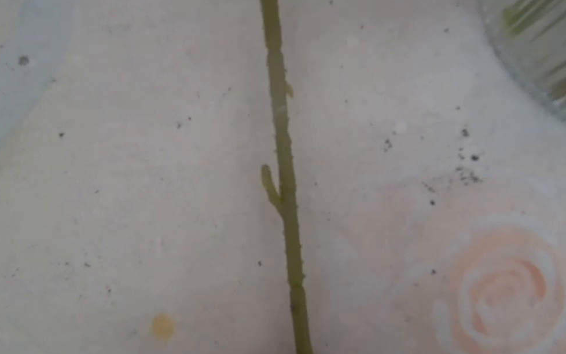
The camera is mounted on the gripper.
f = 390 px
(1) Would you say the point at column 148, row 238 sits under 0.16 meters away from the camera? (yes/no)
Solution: yes
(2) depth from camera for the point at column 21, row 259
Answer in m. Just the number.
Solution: 0.10
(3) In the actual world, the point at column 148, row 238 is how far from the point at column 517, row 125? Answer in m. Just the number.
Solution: 0.10
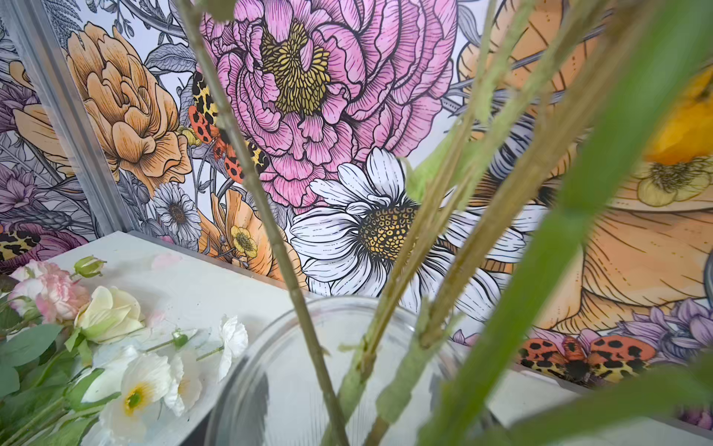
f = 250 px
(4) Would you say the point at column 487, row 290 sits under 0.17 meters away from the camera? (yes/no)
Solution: no
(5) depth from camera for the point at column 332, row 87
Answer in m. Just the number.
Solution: 0.29
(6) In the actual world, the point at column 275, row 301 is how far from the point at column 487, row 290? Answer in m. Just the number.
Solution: 0.31
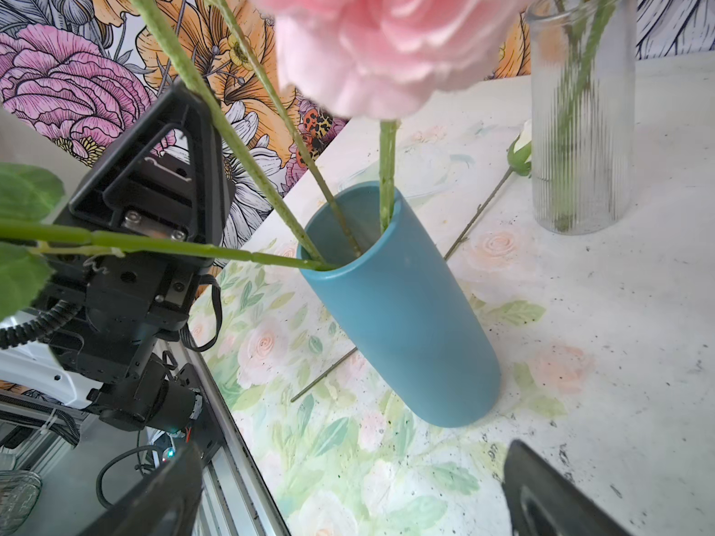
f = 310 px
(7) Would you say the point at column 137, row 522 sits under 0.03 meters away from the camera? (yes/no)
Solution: no
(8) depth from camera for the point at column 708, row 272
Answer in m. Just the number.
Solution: 0.26
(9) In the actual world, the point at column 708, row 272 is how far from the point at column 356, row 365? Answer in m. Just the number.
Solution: 0.34
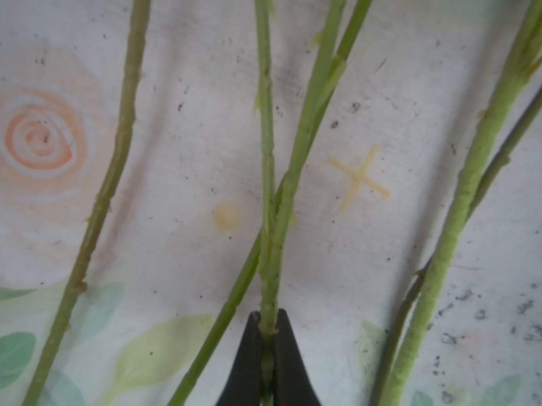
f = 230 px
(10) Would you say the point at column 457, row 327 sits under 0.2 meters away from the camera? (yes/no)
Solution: yes
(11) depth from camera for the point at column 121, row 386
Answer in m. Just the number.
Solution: 0.11
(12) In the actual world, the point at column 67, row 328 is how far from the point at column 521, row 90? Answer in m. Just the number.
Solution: 0.23
